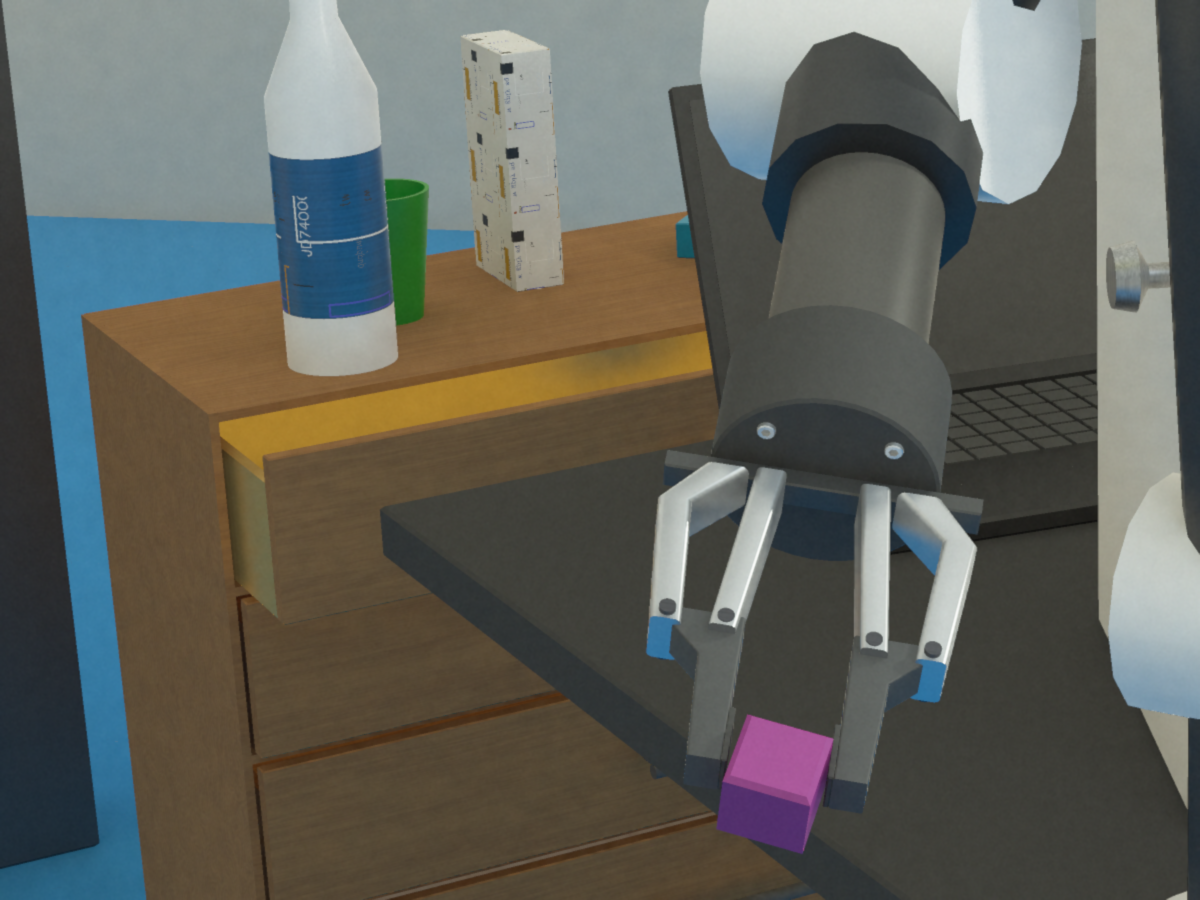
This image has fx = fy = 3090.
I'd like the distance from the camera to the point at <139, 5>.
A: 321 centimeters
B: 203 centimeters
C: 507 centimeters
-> C: 507 centimeters
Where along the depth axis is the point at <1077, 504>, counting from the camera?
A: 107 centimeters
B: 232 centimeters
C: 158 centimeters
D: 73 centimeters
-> C: 158 centimeters
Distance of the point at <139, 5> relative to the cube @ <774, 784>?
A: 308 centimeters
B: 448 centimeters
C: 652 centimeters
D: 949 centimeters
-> B: 448 centimeters
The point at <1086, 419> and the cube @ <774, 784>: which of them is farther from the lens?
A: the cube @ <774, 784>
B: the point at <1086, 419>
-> B: the point at <1086, 419>
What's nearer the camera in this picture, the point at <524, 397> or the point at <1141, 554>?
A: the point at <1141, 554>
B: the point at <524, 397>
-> A: the point at <1141, 554>
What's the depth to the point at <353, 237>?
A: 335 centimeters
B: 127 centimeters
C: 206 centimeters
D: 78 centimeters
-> C: 206 centimeters
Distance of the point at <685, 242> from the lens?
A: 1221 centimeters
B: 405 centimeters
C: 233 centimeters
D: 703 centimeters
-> C: 233 centimeters
